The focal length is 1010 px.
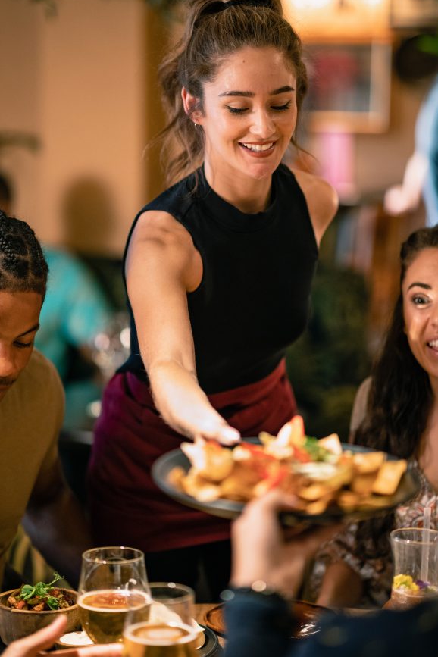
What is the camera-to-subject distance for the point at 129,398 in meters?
2.16

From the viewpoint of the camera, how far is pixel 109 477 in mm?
2157

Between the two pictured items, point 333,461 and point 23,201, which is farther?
point 23,201

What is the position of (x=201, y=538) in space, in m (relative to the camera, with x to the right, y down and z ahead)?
(-0.04, 0.44, 2.10)

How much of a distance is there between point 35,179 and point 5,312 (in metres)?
3.65

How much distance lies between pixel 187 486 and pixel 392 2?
7.09 meters

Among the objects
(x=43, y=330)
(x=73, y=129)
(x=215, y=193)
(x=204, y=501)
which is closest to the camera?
(x=204, y=501)

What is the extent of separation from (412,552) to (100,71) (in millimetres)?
4040

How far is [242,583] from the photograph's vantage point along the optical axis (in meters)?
1.12

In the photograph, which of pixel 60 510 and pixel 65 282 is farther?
pixel 65 282

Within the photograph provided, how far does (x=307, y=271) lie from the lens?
2.15 m

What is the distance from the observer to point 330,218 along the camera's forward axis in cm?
230

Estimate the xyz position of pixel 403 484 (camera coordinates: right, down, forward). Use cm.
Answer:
(22, 19, 122)

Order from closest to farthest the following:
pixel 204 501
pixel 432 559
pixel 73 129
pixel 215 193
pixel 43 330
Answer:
pixel 204 501 → pixel 432 559 → pixel 215 193 → pixel 43 330 → pixel 73 129

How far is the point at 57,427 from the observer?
2.05 meters

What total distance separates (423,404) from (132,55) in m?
3.46

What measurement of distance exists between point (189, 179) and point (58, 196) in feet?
10.9

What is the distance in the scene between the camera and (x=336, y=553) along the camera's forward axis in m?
2.09

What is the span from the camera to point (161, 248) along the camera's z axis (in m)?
1.88

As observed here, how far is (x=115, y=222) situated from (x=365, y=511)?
13.9 ft

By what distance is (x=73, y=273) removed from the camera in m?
4.36

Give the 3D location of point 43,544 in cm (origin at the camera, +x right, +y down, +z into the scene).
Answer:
(-35, 44, 204)

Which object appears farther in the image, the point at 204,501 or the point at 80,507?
the point at 80,507
